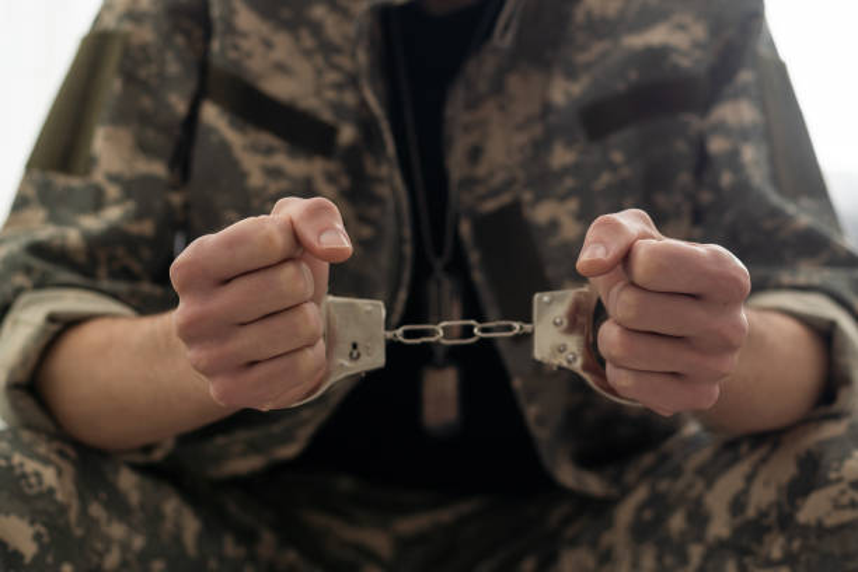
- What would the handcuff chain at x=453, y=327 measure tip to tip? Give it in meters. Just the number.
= 0.069
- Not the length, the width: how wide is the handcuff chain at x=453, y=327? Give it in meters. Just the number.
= 0.011
